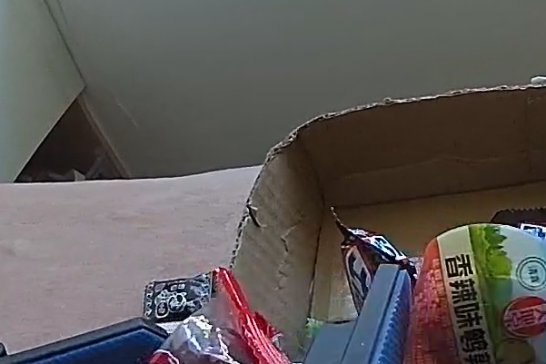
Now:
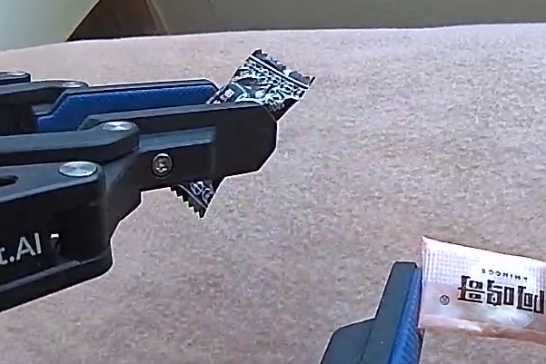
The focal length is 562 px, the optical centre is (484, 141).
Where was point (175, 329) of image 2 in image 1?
hidden
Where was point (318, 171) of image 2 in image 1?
[104, 276]
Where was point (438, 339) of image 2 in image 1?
out of view
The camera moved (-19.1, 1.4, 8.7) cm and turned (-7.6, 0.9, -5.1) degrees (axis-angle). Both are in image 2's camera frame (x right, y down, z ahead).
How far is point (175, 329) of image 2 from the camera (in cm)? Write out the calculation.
Same point in image 1: hidden, so can't triangulate
Estimated depth ≈ 16.6 cm
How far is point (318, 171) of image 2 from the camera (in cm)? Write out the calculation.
Same point in image 1: (104, 276)
Lens distortion: too large to triangulate
Estimated depth ≈ 21.1 cm
